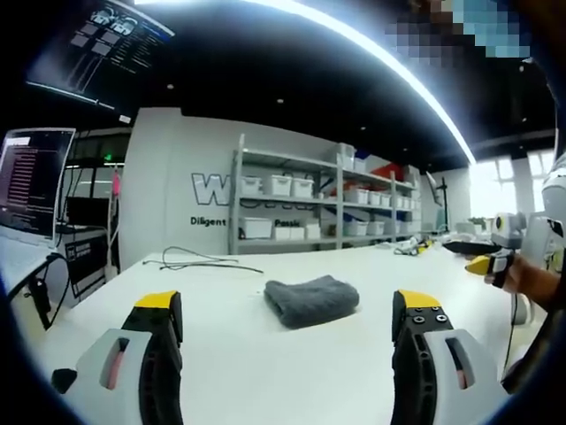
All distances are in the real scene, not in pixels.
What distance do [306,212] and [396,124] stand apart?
2562 millimetres

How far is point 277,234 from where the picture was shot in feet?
8.45

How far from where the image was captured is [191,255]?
2.990 feet

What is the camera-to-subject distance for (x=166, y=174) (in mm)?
2251

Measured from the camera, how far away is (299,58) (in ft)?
5.80

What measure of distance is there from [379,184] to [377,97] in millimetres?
1866

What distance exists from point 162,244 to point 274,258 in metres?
2.02

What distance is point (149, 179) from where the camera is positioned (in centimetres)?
212.7

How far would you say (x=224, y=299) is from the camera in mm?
434

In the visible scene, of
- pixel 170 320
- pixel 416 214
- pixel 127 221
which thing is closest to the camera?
pixel 170 320

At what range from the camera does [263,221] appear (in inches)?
98.44

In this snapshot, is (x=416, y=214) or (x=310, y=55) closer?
(x=310, y=55)

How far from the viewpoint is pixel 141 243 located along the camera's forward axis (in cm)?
200.9

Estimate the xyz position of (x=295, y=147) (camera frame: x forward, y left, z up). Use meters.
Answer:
(3.206, -0.166, 1.132)

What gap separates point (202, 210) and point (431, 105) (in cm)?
369.4

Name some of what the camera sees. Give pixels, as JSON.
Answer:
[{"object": "white table", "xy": [265, 372]}, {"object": "thin cable", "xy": [199, 260]}]

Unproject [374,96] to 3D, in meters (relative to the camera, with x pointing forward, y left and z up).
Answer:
(2.350, -1.408, 1.823)

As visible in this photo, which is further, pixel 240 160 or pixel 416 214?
pixel 416 214
